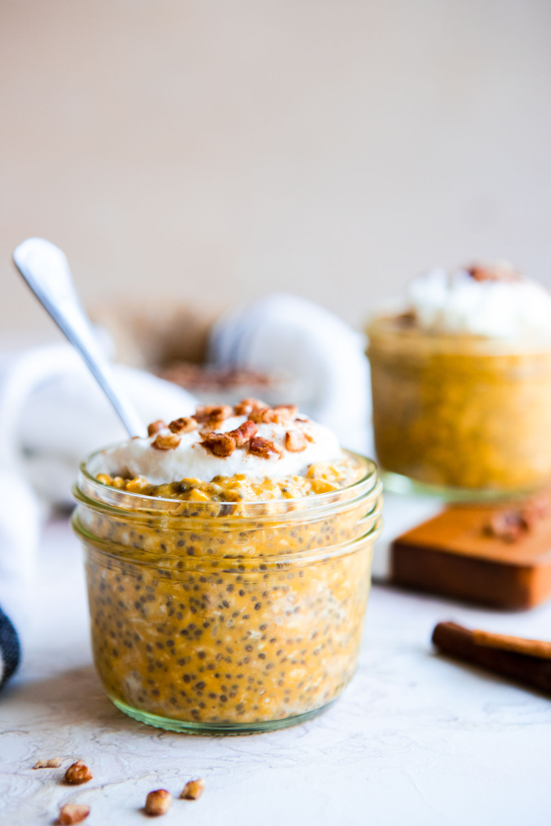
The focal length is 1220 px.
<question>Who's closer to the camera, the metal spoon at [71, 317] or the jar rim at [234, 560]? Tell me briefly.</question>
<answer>The jar rim, by the look of it.</answer>
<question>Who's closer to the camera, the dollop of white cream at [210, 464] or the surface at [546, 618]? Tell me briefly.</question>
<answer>The dollop of white cream at [210, 464], by the look of it.</answer>
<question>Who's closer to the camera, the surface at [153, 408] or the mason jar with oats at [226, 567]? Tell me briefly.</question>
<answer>The mason jar with oats at [226, 567], by the look of it.</answer>
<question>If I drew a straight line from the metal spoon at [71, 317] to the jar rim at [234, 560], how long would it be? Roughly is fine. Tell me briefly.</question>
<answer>Best guess: 106 mm.</answer>
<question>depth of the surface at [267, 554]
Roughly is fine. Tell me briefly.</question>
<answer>Roughly 334 mm.</answer>
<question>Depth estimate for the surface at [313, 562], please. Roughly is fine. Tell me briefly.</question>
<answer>The depth is 340 mm.</answer>
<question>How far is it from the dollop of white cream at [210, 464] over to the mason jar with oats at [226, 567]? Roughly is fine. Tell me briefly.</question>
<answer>31 mm</answer>
